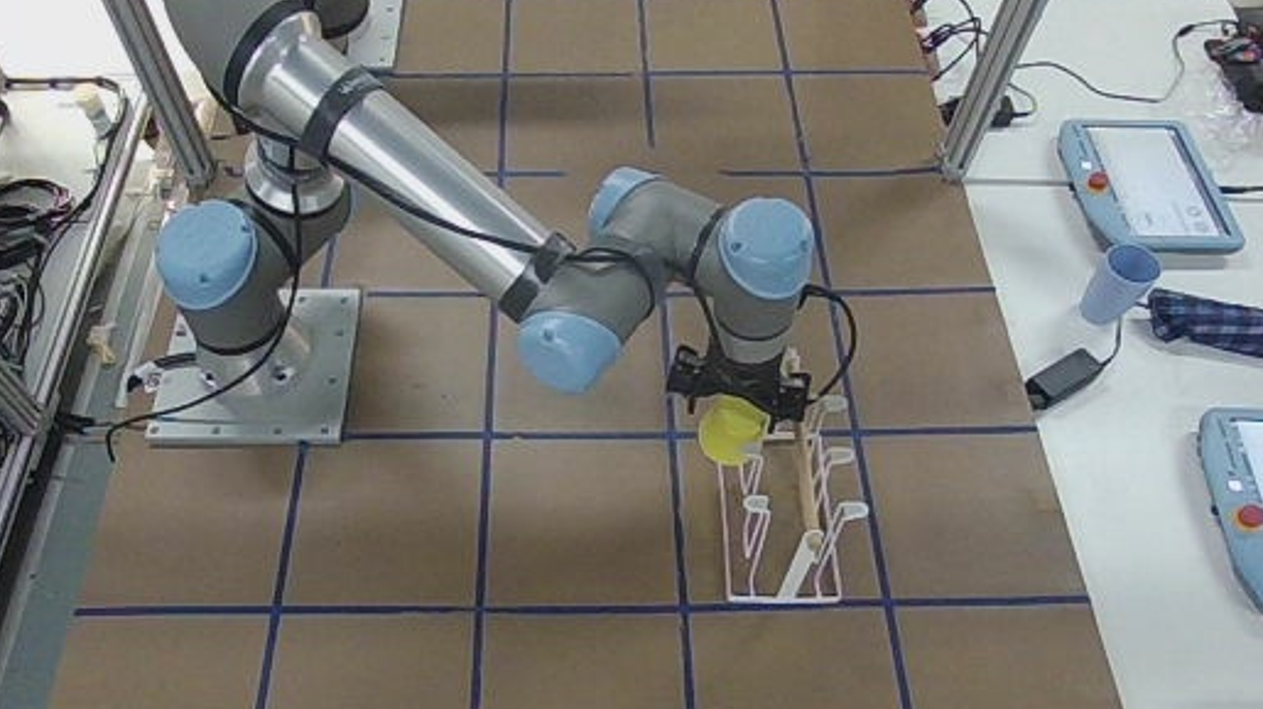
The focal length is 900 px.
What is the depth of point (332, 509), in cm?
112.8
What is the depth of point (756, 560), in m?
1.09
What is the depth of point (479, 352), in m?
1.25
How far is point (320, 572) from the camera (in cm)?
108.7
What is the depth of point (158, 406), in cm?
119.0
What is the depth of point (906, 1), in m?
1.67
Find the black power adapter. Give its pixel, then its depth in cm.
(1072, 369), 129.6 cm
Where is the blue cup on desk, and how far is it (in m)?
(1121, 275), 1.294 m
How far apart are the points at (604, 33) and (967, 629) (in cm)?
118.0
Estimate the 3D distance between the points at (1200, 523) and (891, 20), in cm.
100.8
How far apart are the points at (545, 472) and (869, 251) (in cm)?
60.5
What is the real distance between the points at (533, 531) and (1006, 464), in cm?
60.7
